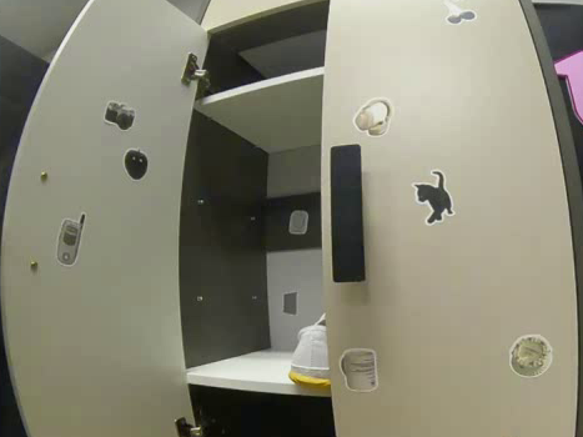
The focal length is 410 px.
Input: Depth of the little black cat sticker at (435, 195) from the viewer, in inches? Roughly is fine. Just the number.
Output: 15
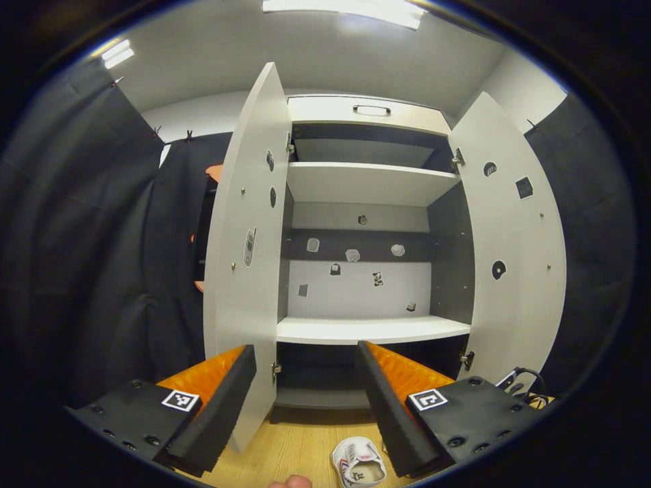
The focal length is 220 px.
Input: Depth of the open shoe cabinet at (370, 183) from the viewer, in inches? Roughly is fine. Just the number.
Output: 24
